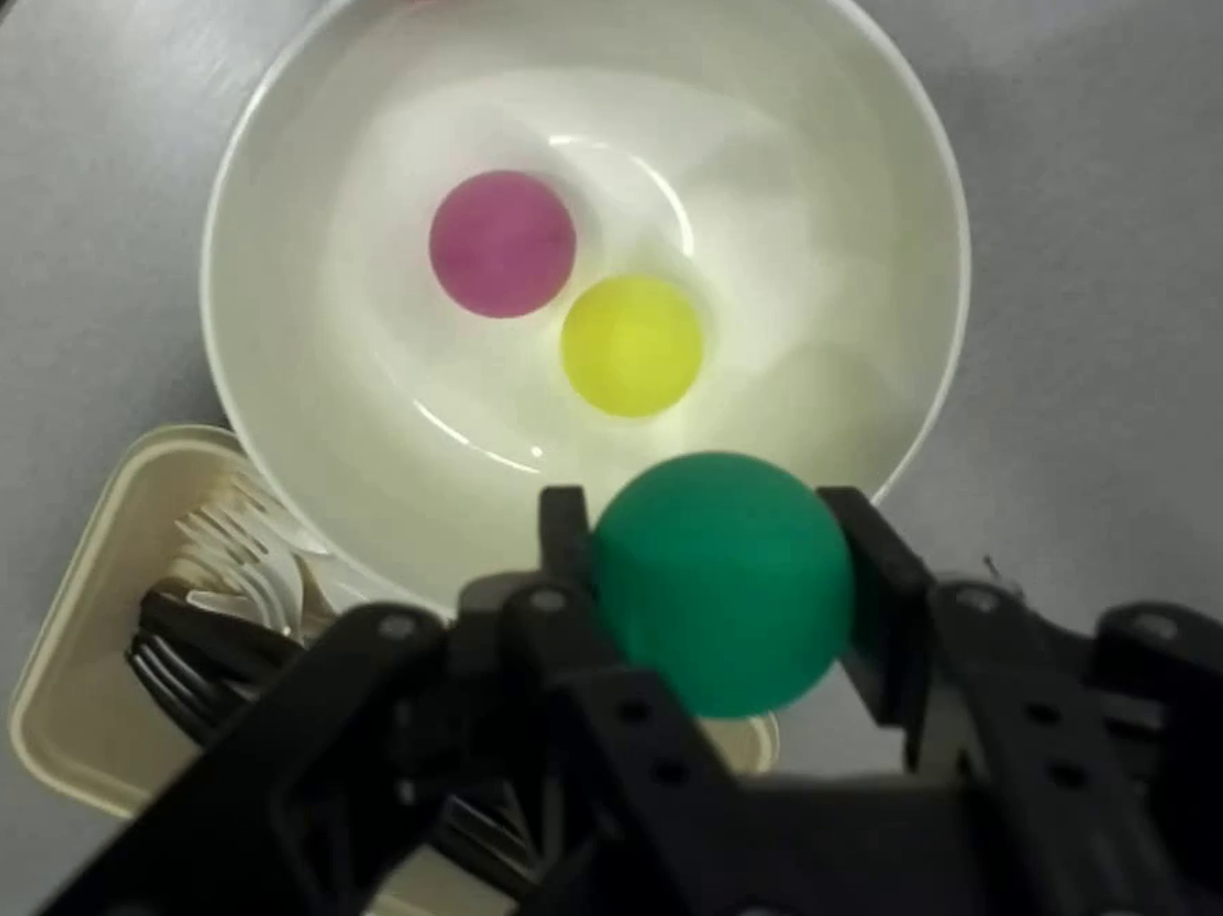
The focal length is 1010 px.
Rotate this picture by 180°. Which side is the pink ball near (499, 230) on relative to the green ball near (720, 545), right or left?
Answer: right
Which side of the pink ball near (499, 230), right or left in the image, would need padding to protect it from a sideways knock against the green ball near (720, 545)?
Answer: right
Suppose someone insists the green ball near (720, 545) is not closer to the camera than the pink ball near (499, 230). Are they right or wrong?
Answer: wrong
